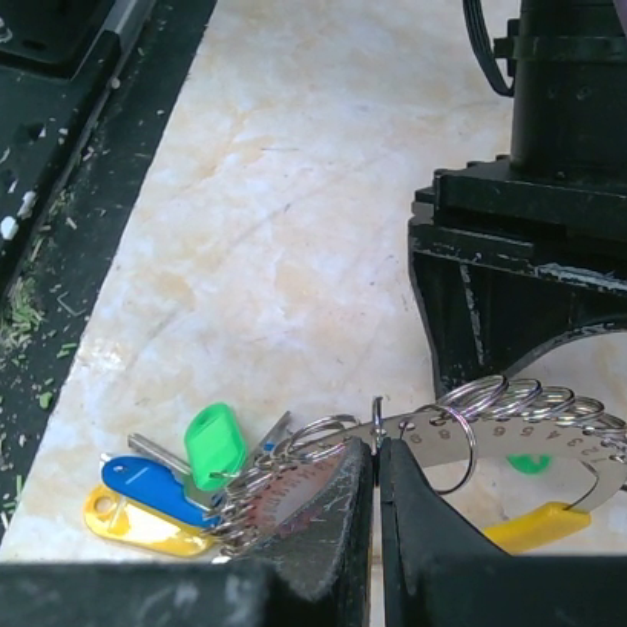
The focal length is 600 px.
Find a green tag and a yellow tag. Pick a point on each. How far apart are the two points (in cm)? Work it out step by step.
Green tag: pixel (212, 437), depth ≈ 21.9 cm
Yellow tag: pixel (120, 520), depth ≈ 21.5 cm
Offset in the image plane ≈ 4.4 cm
Depth offset = 21.9 − 21.5 = 0.4 cm
Distance = √(offset in the image plane² + depth offset²) = √(4.4² + 0.4²) = 4.4 cm
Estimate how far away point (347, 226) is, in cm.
31.0
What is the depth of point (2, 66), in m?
0.298
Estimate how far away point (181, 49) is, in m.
0.366
